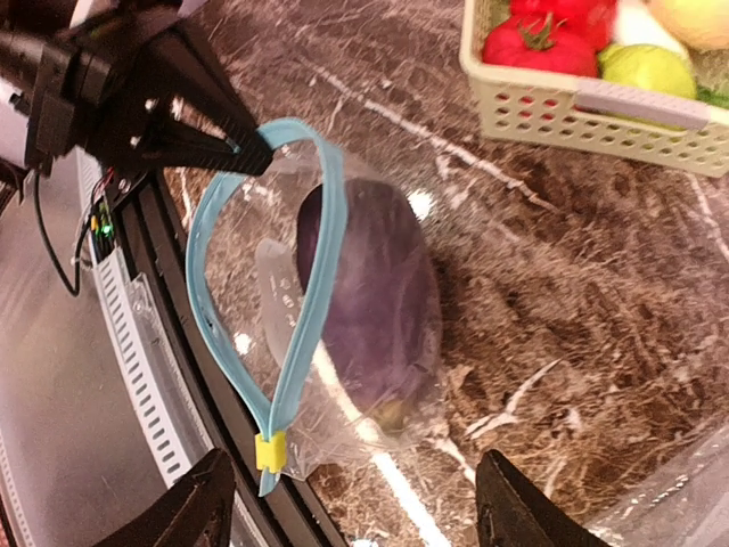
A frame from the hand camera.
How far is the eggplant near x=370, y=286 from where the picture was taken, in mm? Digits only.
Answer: 170
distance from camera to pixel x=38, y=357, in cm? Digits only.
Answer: 36.9
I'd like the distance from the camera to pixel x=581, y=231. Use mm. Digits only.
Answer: 225
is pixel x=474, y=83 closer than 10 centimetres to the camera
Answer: no
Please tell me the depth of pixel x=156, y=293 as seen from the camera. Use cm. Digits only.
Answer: 32.0
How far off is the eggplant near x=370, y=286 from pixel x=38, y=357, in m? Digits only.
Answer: 0.459
